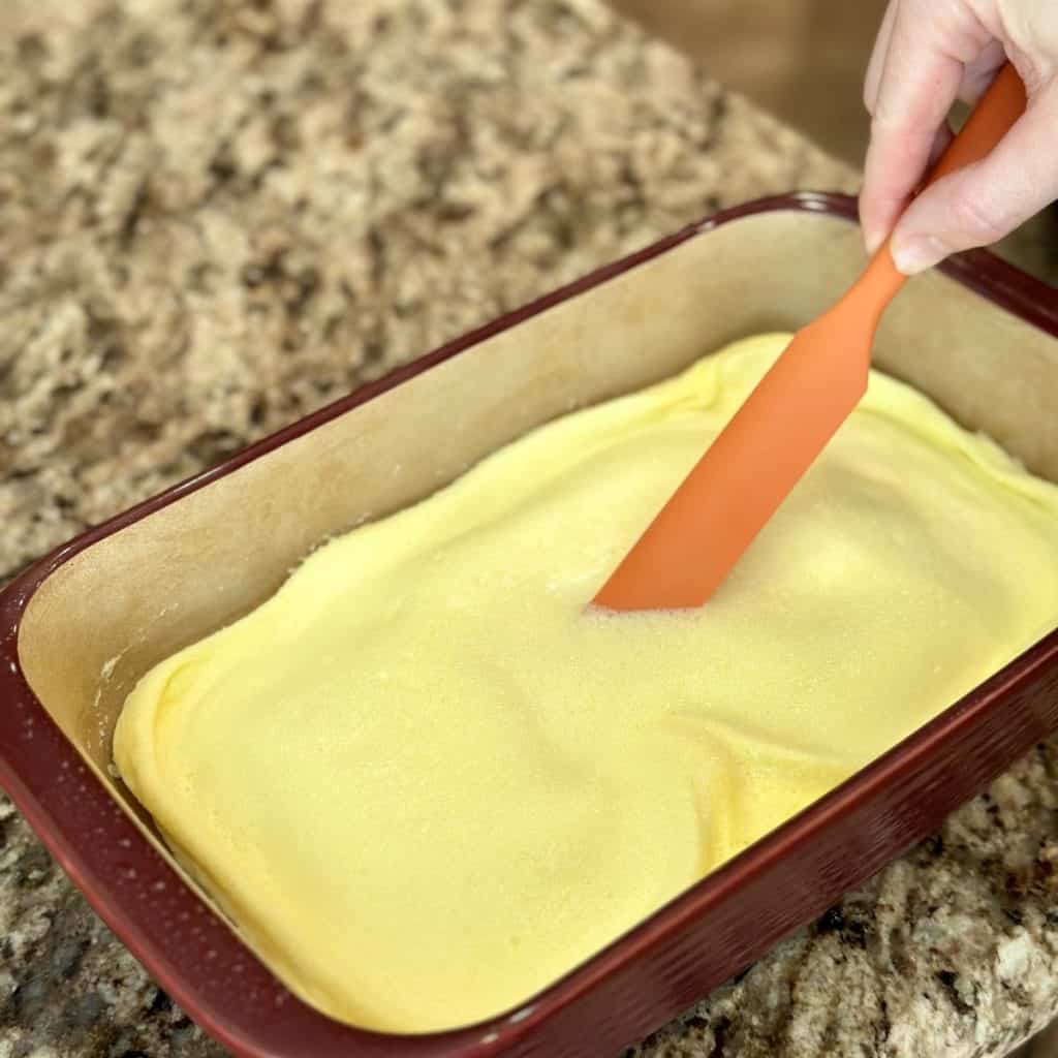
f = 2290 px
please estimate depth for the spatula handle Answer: about 53.1 centimeters
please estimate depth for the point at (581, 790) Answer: about 50.9 centimeters
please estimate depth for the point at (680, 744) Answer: about 51.9 centimeters
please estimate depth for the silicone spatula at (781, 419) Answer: about 54.2 centimeters
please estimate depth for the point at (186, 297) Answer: about 68.2 centimeters
